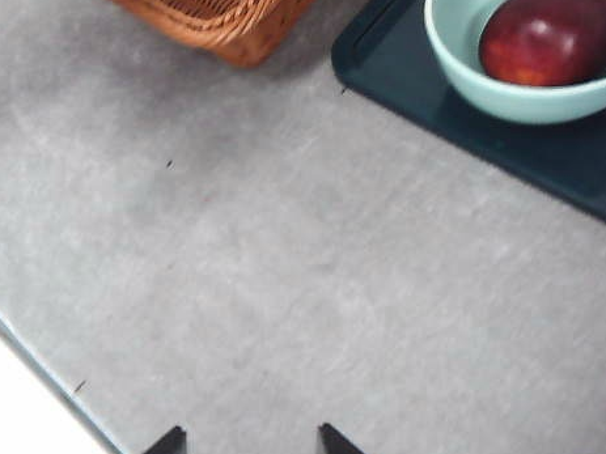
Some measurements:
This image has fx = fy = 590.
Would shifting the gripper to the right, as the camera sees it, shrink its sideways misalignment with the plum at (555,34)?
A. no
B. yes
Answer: B
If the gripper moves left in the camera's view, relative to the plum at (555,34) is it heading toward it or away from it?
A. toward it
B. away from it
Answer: B
